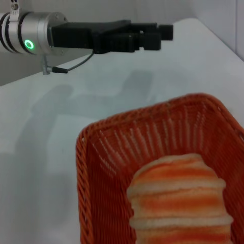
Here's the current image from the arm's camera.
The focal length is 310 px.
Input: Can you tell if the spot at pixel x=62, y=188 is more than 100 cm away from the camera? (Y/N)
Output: N
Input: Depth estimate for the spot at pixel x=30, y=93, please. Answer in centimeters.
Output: Maybe 78.5 cm.
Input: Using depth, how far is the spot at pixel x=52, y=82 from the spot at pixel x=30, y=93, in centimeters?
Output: Close to 6.1 cm.
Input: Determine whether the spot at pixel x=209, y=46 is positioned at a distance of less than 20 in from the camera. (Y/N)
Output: N
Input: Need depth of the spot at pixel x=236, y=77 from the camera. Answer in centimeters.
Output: About 65.4 cm from the camera.
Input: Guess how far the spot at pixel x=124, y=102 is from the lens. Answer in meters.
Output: That's 0.679 m.
